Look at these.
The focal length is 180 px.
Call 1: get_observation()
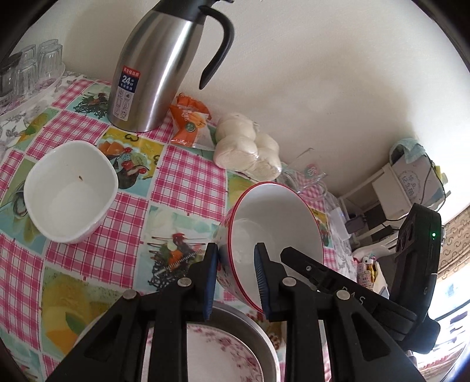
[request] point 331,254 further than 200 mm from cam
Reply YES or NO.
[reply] YES
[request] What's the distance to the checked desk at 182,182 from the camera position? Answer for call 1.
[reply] 282 mm, roughly.
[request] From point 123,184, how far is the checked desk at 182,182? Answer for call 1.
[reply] They're about 96 mm apart.
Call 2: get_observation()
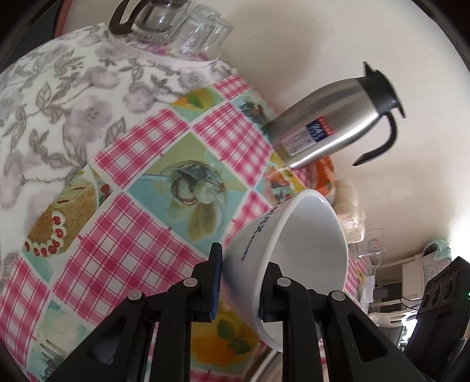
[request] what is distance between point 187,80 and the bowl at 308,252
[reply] That's roughly 316 mm.
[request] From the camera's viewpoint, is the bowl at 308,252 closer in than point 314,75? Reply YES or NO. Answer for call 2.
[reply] YES
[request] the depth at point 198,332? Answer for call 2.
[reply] Looks like 151 mm.
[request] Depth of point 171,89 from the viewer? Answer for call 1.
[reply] About 249 mm.
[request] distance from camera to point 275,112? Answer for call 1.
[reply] Around 427 mm.
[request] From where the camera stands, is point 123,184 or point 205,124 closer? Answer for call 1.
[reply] That's point 123,184.
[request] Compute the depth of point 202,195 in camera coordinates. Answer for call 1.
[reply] Close to 294 mm.
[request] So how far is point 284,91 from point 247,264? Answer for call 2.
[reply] Roughly 446 mm in a straight line.
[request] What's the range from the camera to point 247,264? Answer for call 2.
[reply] Its depth is about 88 mm.
